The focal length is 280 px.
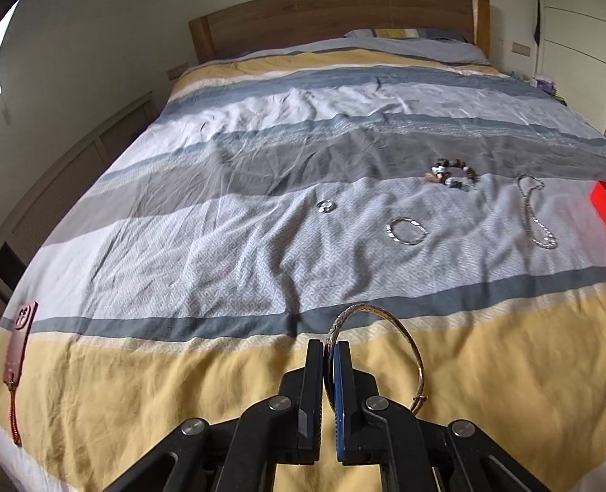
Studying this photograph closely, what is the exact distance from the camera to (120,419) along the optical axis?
176 millimetres

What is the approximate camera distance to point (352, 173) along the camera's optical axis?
36.3 cm

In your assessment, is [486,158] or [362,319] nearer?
[362,319]

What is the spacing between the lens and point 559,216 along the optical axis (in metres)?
0.252

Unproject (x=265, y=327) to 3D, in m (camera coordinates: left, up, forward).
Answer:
(0.032, -0.067, 0.222)

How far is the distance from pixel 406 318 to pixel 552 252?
0.201 meters

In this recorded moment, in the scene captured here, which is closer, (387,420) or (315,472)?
(387,420)

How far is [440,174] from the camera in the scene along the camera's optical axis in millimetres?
331

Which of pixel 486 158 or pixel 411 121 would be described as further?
pixel 411 121

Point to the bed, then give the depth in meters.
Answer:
(277,240), 0.287 meters

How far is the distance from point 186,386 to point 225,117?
0.685 metres

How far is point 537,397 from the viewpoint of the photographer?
0.123 metres

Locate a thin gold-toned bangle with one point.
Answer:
(396, 331)

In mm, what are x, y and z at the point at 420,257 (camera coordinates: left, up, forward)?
(-109, -10, 244)

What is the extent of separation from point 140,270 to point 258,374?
0.686 feet

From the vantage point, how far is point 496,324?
0.180 m

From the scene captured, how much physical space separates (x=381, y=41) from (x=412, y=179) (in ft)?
4.286

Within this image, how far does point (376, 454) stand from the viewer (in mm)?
52

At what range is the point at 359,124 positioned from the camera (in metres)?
0.487
